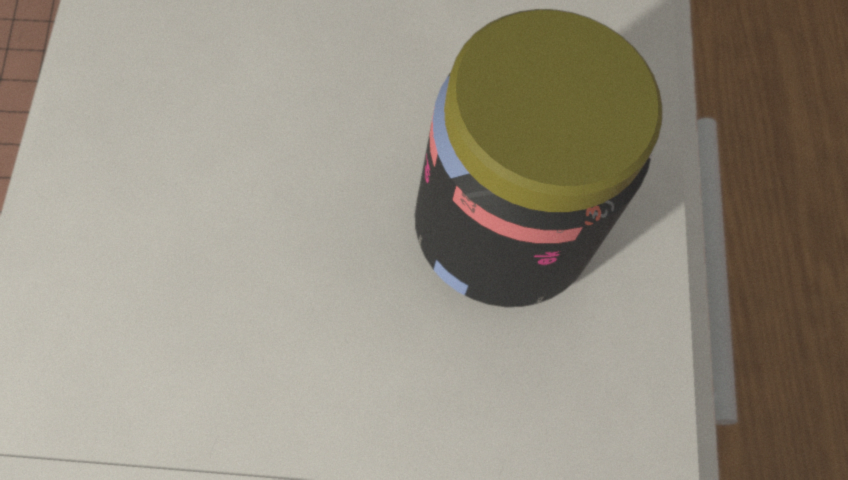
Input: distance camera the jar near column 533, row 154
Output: Approx. 26.0cm
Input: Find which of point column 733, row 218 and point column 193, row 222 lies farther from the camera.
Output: Point column 733, row 218
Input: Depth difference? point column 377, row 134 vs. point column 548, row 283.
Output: Approx. 4.9cm
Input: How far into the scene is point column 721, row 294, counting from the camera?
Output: Approx. 43.0cm
